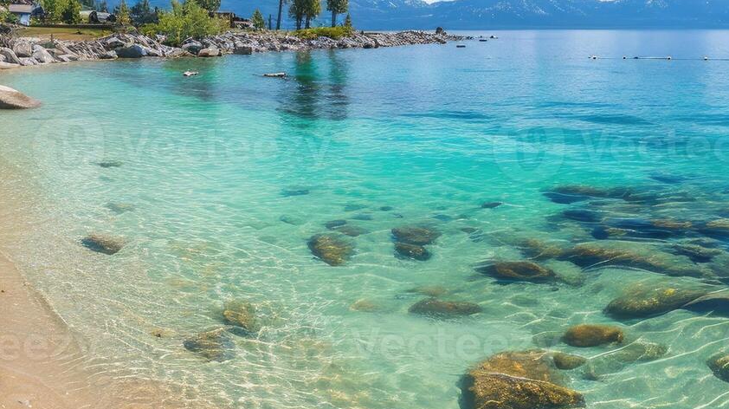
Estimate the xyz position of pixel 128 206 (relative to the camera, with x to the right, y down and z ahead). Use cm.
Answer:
(-514, 0, 1611)

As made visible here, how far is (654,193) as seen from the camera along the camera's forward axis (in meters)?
16.6

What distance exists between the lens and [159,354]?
913cm

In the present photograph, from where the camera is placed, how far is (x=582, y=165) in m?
20.8

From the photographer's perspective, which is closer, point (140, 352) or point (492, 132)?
point (140, 352)

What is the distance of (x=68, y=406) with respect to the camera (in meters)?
7.87

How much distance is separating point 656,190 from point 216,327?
1245 centimetres

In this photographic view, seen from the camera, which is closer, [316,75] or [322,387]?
[322,387]

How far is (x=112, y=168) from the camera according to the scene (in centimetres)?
2010

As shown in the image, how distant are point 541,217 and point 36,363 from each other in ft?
33.5

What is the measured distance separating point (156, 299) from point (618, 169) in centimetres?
1471

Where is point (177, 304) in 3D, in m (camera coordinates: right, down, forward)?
(-2.70, 1.48, 10.71)

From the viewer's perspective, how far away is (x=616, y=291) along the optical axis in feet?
34.1

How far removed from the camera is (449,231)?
14093 millimetres

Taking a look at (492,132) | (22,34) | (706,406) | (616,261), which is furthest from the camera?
(22,34)

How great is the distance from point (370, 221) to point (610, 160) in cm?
1071

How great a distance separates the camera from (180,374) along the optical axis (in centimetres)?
864

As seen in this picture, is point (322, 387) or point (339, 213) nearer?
point (322, 387)

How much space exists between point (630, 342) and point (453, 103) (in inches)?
1300

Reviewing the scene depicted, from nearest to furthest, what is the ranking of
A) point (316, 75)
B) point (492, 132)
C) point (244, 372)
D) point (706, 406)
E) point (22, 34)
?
1. point (706, 406)
2. point (244, 372)
3. point (492, 132)
4. point (316, 75)
5. point (22, 34)

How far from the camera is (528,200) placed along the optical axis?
16.5 metres

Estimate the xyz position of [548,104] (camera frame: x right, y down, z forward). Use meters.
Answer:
(12.02, -6.51, 41.17)

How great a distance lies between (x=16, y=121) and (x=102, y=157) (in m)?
8.07
